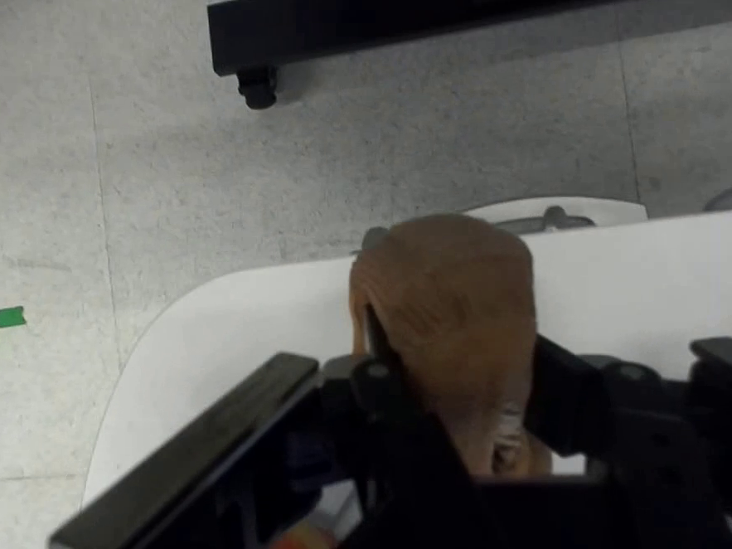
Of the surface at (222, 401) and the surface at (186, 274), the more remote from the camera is the surface at (186, 274).
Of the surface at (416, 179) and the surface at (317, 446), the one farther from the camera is the surface at (416, 179).
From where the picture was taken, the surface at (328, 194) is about 28 inches away.
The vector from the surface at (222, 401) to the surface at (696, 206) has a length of 26 inches.
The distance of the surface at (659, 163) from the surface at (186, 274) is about 22 inches.
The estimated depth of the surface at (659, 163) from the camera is 26 inches.
